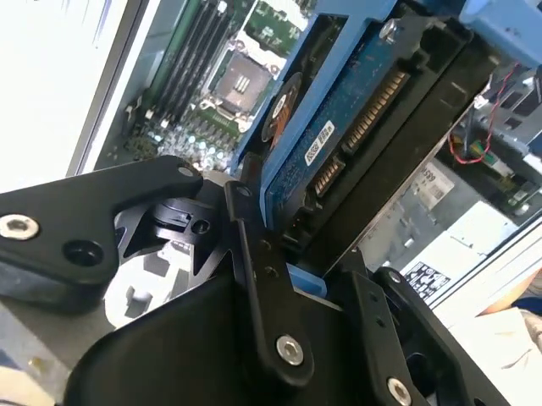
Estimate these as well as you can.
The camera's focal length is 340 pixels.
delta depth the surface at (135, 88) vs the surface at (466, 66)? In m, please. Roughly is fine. 0.30 m
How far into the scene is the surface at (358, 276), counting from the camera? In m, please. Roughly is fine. 0.11 m
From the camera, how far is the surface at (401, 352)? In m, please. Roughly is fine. 0.08 m
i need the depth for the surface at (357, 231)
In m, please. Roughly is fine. 0.10 m
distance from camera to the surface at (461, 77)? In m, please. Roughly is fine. 0.08 m
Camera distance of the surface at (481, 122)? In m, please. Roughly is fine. 0.36 m
